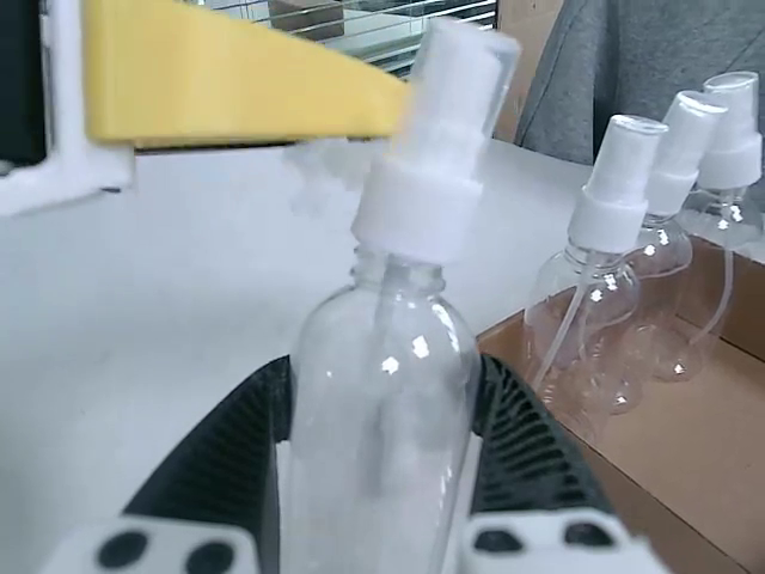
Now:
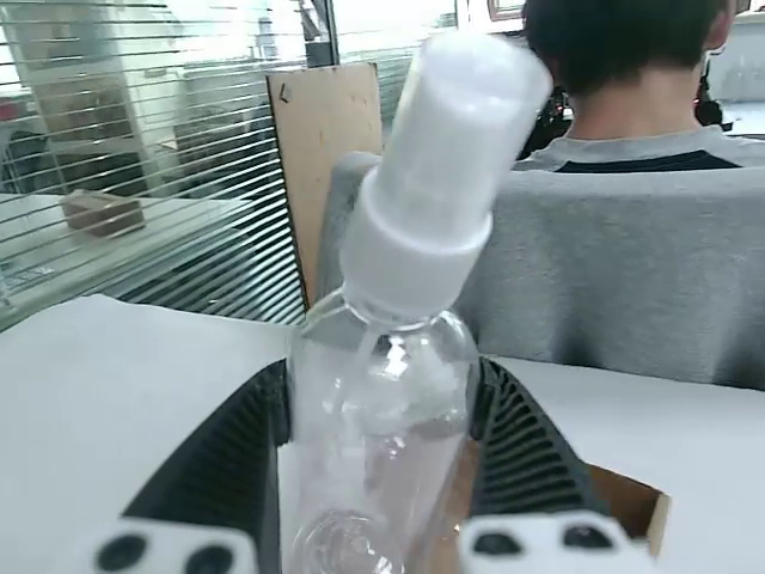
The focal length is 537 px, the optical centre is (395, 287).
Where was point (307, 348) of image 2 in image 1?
moved
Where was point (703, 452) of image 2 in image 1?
out of view
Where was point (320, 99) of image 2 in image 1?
out of view
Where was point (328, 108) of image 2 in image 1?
out of view
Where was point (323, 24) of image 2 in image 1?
out of view
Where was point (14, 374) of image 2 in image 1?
hidden
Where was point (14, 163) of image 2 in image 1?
out of view
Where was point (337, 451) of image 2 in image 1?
moved
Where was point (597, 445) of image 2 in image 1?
out of view
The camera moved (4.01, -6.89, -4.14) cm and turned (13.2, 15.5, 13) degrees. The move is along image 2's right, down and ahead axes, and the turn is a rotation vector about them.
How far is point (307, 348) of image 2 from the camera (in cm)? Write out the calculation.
Match in image 1: it moved, so can't triangulate
Estimated depth ≈ 12.3 cm
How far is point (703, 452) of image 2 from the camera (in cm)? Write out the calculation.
Match in image 1: out of view, so can't triangulate
Estimated depth ≈ 39.6 cm
